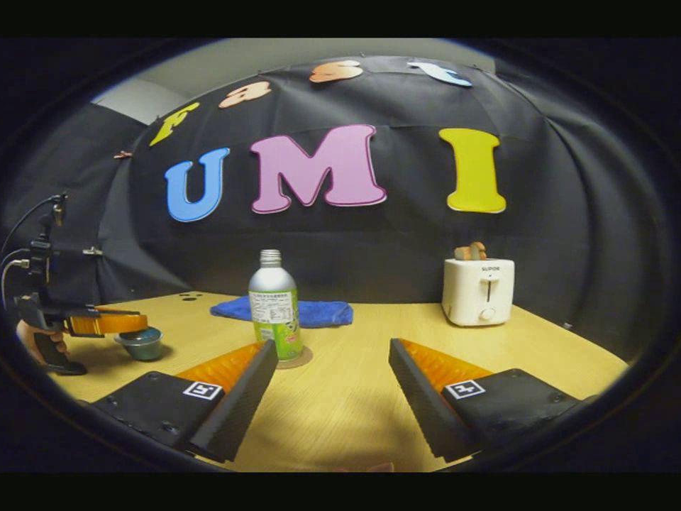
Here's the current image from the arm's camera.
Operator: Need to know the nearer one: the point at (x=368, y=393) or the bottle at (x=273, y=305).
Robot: Between the bottle at (x=273, y=305) and the point at (x=368, y=393), the nearer to the camera turns out to be the point at (x=368, y=393).
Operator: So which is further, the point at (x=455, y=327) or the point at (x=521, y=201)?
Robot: Measured from the camera, the farther of the point at (x=455, y=327) and the point at (x=521, y=201) is the point at (x=521, y=201).
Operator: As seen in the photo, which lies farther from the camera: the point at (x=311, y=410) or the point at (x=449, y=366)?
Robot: Comparing how far the point at (x=311, y=410) and the point at (x=449, y=366) are from the camera, the farther is the point at (x=311, y=410).
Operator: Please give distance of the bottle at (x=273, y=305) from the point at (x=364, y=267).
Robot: The point at (x=364, y=267) lies at a distance from the bottle at (x=273, y=305) of about 348 millimeters.
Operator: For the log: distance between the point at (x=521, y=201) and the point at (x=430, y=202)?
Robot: Measured point to point, the point at (x=521, y=201) and the point at (x=430, y=202) are 281 millimeters apart.
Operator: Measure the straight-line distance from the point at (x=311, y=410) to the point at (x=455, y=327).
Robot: The distance from the point at (x=311, y=410) to the point at (x=455, y=327) is 336 millimeters.
